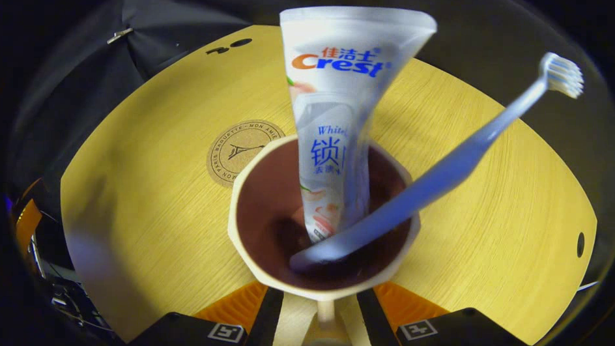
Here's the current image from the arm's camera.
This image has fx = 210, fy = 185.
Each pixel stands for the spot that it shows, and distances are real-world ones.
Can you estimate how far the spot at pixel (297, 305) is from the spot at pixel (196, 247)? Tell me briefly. It's about 108 mm.
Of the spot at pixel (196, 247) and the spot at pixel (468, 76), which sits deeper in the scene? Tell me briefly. The spot at pixel (468, 76) sits farther back.
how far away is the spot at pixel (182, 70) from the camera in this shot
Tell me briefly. Depth: 360 mm.
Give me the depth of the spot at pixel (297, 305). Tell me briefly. 132 mm or so.
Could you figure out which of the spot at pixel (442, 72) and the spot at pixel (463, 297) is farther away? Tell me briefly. The spot at pixel (442, 72) sits farther back.
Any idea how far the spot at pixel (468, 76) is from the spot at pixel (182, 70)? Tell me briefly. Around 573 mm.
